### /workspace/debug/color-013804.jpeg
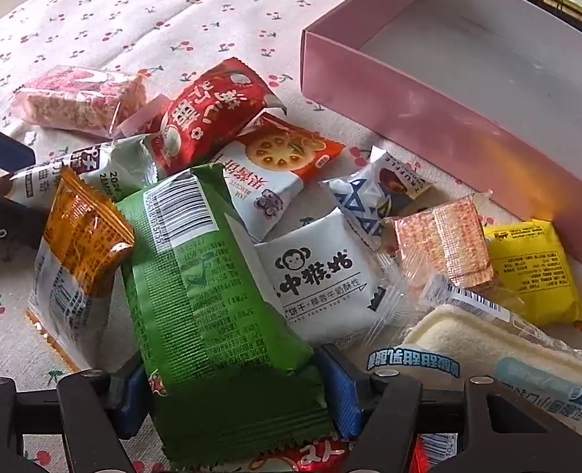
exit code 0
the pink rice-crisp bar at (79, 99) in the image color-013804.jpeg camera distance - 8 inches
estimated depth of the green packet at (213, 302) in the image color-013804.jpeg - 4 inches
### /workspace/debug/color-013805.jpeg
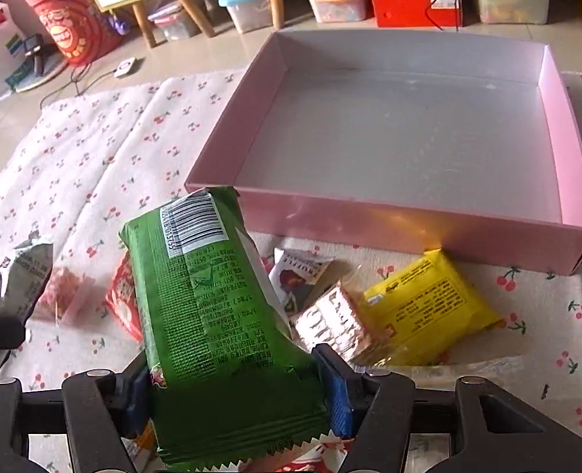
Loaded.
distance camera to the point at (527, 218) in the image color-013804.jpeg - 8 inches
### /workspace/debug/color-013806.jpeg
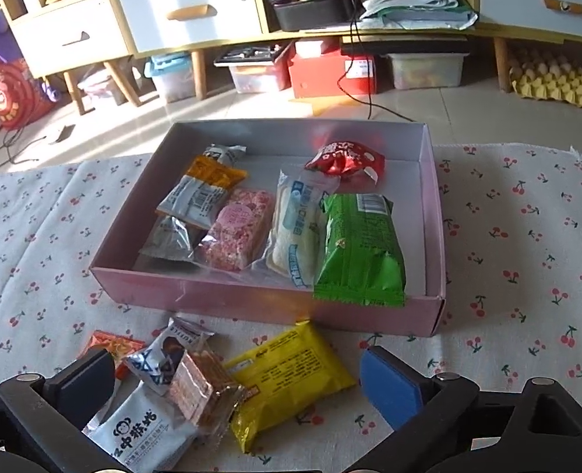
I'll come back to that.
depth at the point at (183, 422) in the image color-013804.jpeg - 4 inches
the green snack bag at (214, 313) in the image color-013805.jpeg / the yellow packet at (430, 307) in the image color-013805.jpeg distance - 6 inches
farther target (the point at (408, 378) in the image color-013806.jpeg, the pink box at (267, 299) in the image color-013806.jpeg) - the pink box at (267, 299) in the image color-013806.jpeg
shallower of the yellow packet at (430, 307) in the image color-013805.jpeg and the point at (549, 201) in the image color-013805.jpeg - the yellow packet at (430, 307) in the image color-013805.jpeg
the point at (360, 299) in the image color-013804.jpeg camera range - 7 inches
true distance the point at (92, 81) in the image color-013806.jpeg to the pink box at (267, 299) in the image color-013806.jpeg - 48 inches
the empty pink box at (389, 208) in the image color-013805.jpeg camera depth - 9 inches
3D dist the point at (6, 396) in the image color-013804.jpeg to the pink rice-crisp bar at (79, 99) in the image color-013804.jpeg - 7 inches
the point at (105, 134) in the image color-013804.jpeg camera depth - 8 inches
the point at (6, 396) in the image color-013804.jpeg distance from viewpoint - 3 inches
